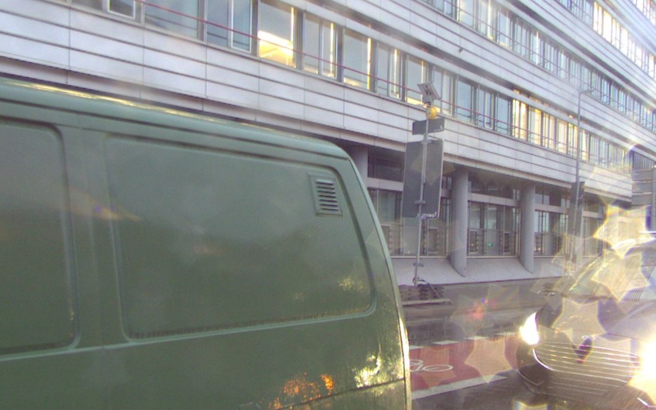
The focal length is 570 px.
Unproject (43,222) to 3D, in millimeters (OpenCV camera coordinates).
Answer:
(-610, 37, 1193)

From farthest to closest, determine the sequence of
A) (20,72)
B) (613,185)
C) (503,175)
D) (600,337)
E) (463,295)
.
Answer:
(613,185) > (503,175) > (463,295) > (600,337) > (20,72)

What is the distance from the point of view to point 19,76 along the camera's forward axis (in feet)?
4.55

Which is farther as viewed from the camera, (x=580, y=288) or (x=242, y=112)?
(x=580, y=288)

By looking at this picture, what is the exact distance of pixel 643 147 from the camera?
36510 millimetres

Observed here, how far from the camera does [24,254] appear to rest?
1156 mm

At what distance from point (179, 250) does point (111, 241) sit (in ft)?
0.62

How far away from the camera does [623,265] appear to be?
738 centimetres

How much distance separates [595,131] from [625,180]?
16.4 ft

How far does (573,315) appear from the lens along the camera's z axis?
537 cm

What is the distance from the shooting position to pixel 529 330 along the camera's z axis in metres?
5.69

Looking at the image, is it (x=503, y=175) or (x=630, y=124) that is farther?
(x=630, y=124)

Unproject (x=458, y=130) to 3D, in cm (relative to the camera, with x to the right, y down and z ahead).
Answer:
(449, -246, 2038)

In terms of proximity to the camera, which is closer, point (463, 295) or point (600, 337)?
point (600, 337)

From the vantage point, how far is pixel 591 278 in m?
6.73

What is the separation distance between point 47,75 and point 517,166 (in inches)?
942

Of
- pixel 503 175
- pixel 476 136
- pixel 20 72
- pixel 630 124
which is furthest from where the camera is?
pixel 630 124

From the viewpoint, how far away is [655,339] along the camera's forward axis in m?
4.79

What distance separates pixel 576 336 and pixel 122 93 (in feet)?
15.5

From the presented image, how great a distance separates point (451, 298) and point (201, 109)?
14.7 meters

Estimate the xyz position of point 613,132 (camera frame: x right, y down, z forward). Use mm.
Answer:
(15284, -3667, 32226)

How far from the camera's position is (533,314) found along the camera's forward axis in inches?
233

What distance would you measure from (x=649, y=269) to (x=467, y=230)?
1452cm
